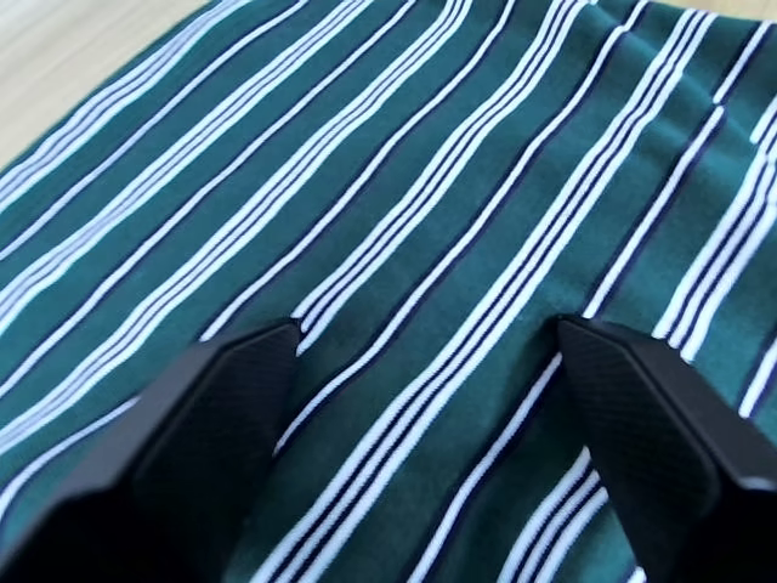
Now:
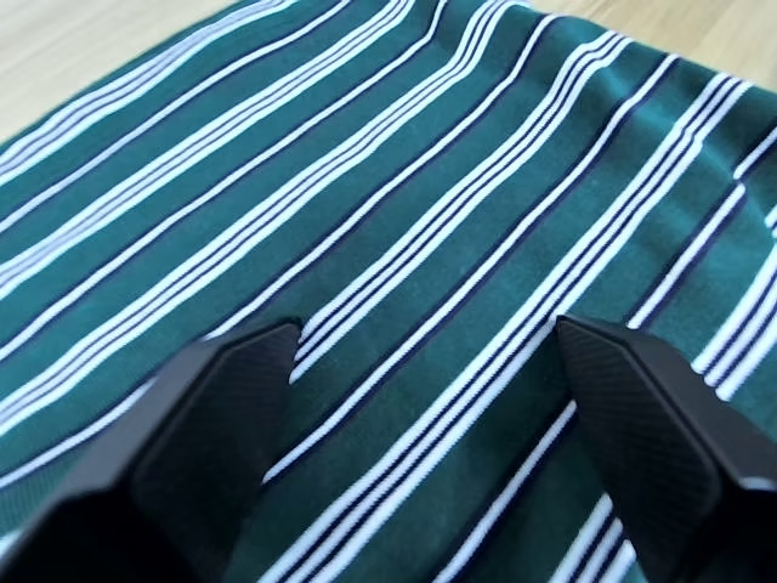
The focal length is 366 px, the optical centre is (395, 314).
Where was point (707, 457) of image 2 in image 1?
on the gripper
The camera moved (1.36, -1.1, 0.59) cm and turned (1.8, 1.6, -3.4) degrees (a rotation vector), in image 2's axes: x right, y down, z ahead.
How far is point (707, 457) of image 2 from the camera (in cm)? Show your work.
Match in image 1: it moves with the camera, so can't triangulate
Estimated depth: about 5.1 cm
